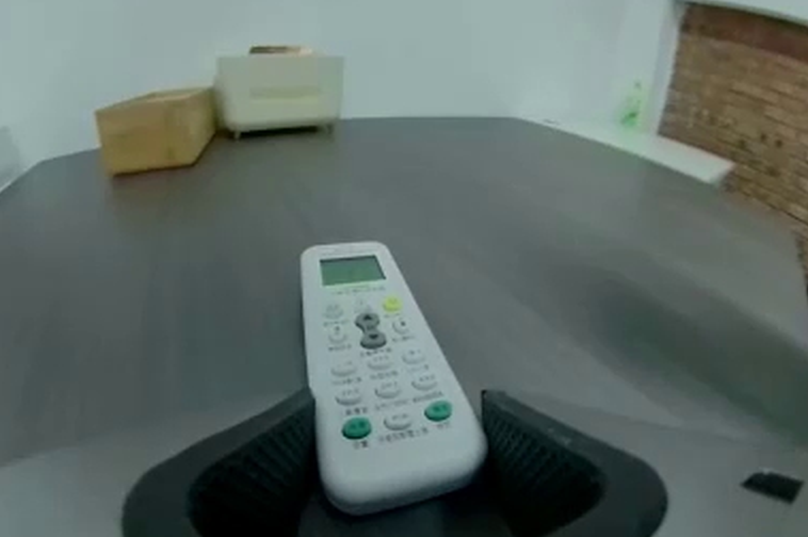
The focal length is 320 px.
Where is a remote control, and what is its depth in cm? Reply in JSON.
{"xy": [376, 365], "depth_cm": 9.8}
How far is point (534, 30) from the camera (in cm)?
83.2
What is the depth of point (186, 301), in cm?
15.5
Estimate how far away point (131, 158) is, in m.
0.320
